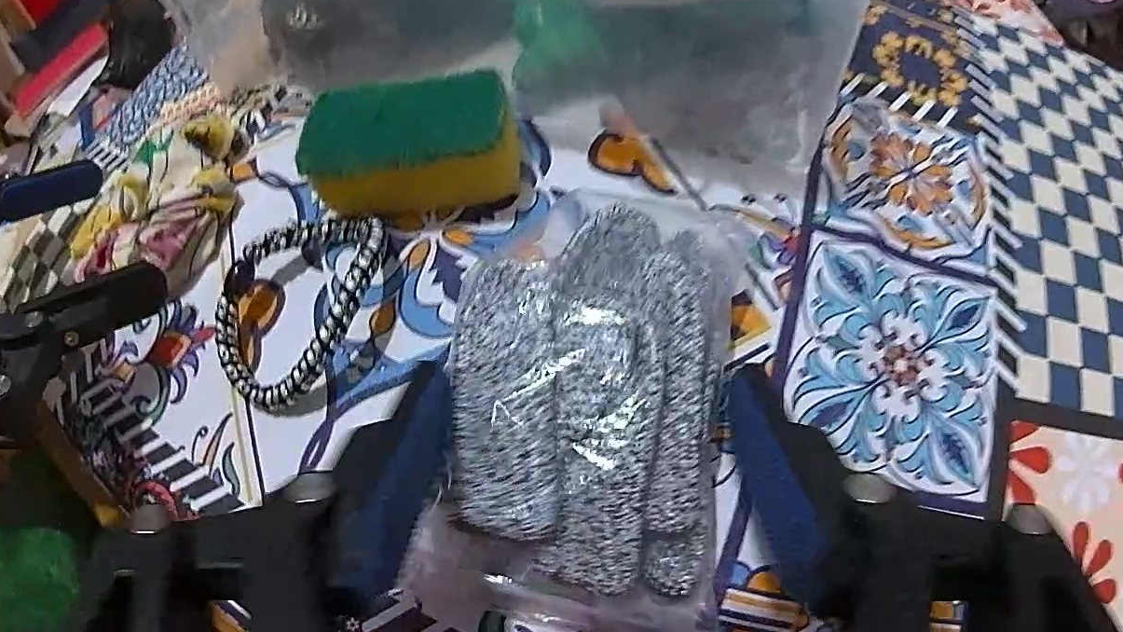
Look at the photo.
Q: Can you estimate how wide the sponge near x=422, y=145 actually is? Use centimeters.
A: 3.9 centimetres
Q: Give the depth of the sponge near x=422, y=145 relative to the camera. Use centimeters.
A: 15.0 centimetres
